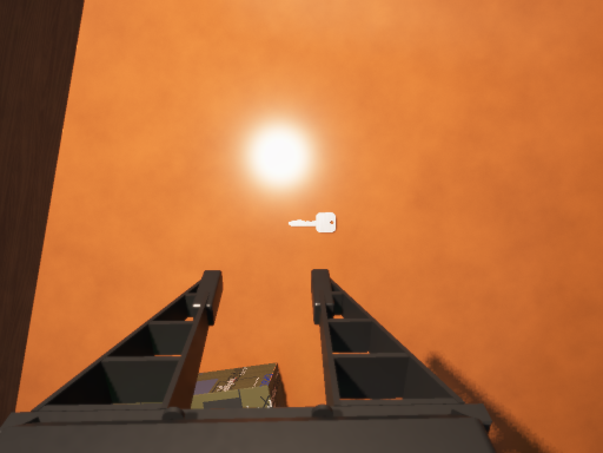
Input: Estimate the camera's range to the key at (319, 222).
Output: 43.3 centimetres
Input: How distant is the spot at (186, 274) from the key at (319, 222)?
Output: 15.9 centimetres
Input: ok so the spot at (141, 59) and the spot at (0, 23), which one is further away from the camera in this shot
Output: The spot at (0, 23)
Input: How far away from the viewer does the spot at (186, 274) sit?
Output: 45.1 centimetres
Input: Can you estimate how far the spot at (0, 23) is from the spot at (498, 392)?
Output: 171.2 centimetres
